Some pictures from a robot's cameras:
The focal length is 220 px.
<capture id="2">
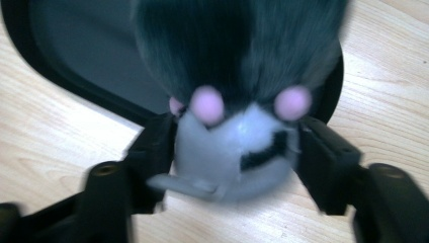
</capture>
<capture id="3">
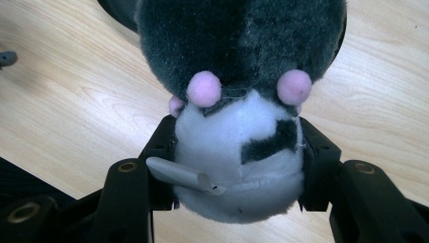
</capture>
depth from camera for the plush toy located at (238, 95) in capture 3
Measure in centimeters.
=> 6.6 cm
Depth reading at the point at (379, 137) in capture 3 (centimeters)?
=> 26.1 cm
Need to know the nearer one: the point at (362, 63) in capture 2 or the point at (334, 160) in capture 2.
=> the point at (334, 160) in capture 2
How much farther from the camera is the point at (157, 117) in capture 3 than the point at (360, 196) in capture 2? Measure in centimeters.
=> 21.1 cm
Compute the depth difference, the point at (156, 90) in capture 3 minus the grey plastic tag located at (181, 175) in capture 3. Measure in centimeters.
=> 21.0 cm
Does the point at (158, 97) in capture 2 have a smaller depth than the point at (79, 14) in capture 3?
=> yes
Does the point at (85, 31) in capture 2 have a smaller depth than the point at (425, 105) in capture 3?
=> yes
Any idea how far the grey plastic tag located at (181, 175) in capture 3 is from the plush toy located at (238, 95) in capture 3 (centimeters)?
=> 3.0 cm
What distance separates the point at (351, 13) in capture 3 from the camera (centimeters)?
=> 25.4 cm
